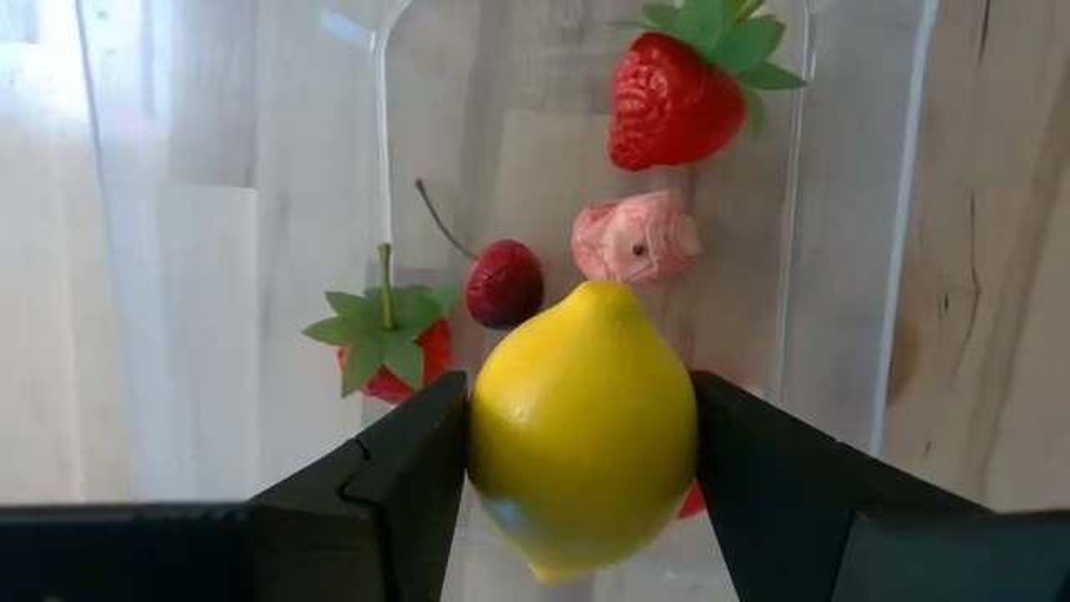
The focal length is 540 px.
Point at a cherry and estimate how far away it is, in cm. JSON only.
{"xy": [507, 280], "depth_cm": 14.1}
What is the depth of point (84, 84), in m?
0.192
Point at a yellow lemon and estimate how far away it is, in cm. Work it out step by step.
Pixel: (582, 425)
Opposite edges: (512, 332), (654, 538)
Size in the image = √((654 - 512)² + (538 - 332)²) = 250 px
Actual size ≈ 4.3 cm
Depth = focal length · actual size / size in the image = 540 · 4.3 / 250 = 9.3 cm
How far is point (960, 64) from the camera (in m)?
0.125
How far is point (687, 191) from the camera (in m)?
0.145
